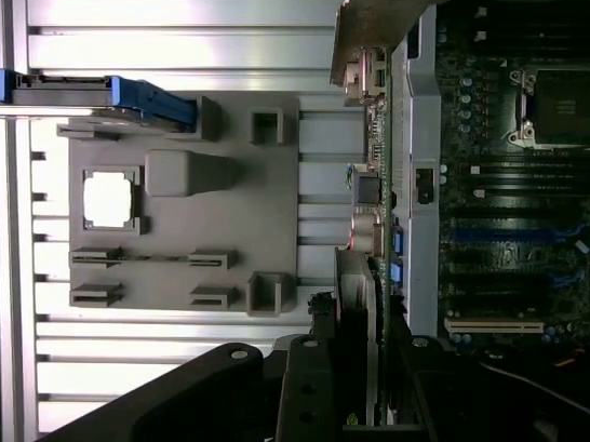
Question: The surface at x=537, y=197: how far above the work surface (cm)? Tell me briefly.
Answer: Its height is 1.5 cm.

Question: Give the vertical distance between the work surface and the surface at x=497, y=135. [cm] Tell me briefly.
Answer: It's 1.6 cm up.

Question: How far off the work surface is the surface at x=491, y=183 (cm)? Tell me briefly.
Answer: Its height is 1.7 cm.

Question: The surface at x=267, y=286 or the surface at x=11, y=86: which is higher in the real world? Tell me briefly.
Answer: The surface at x=11, y=86 is higher.

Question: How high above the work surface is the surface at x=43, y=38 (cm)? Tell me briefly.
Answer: It's 0.0 cm up.

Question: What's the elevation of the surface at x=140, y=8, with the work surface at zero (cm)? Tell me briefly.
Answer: Its height is 0.0 cm.

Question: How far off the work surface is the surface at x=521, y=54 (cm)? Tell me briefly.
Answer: Its height is 1.6 cm.

